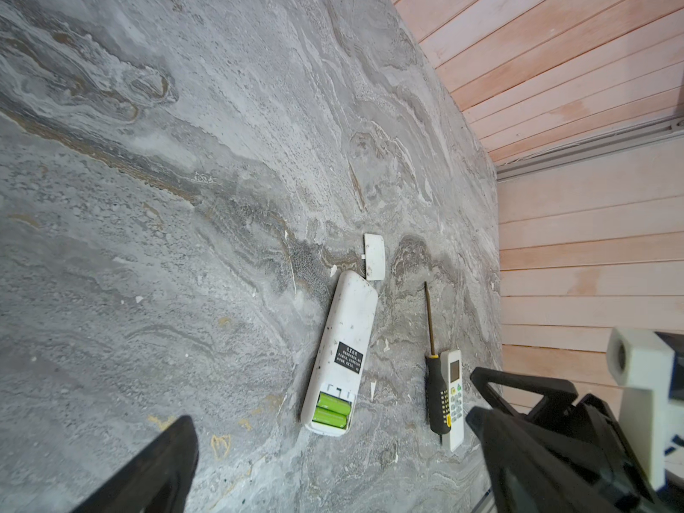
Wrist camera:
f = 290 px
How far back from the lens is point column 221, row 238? Maybe 7.7 in.
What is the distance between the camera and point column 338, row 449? It's 10.4 in away.
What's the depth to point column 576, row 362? It's about 26.2 in away.
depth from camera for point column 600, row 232 Approximately 26.9 in.
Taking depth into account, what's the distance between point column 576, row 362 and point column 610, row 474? It's about 24.6 in.
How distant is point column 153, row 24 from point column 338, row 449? The distance is about 13.1 in.
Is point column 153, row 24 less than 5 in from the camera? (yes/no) No.
